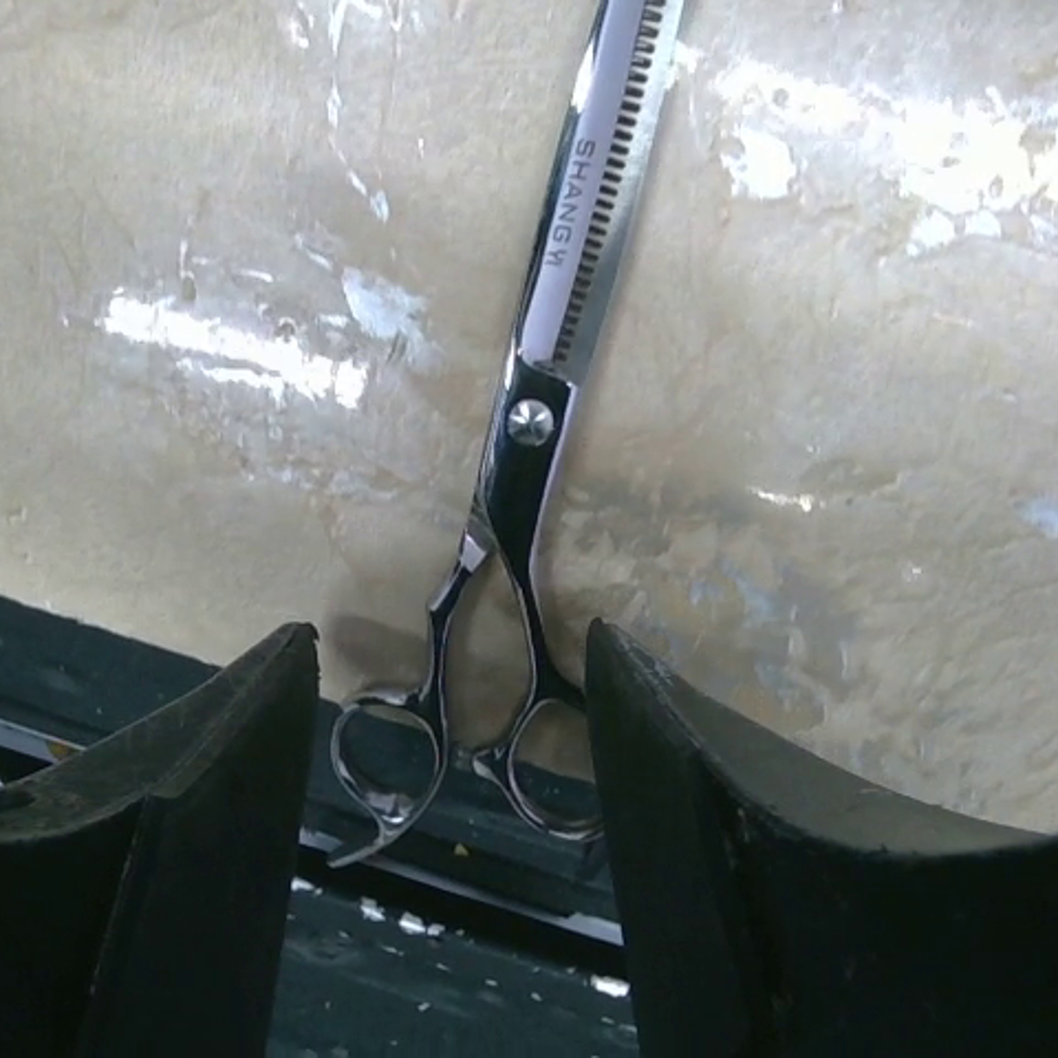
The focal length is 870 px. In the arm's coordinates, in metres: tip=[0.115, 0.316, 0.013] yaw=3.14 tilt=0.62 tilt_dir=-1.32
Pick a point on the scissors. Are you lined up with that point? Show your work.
Scissors: at (629, 56)
Where the gripper would land if it went straight down: (456, 634)
Offset right in the image ~ 0.026 m
Offset up in the image ~ 0.090 m
Image right, in the arm's axes = (cos(yaw), sin(yaw)) = (cos(3.14), sin(3.14)) = (-1.000, 0.002)
Image up, in the arm's axes = (-sin(yaw), cos(yaw)) = (-0.002, -1.000)
Move = offset right * image right + offset up * image up = 0.026 * (-1.000, 0.002) + 0.090 * (-0.002, -1.000) = (-0.026, -0.090) m
Goal = tip + move = (0.115, 0.316) + (-0.026, -0.090) = (0.089, 0.226) m
Length of the move = sqrt((-0.026)**2 + (-0.090)**2) = 0.094 m
Lined up (within 0.02 m)? 0.094 >= 0.02, so no
